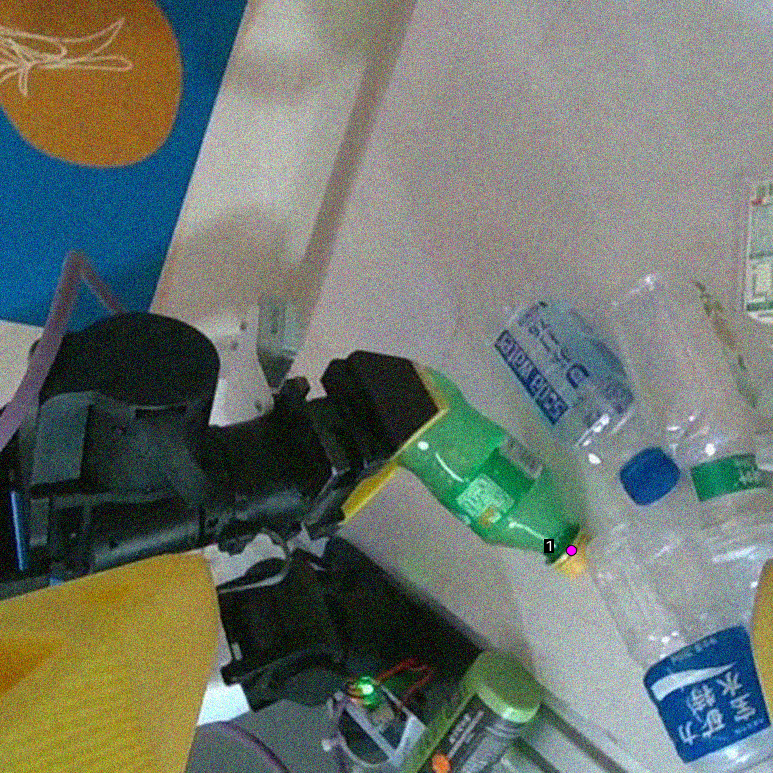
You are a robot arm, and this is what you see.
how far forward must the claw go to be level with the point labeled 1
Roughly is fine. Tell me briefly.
28 centimetres or so.

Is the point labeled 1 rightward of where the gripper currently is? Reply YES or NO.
YES

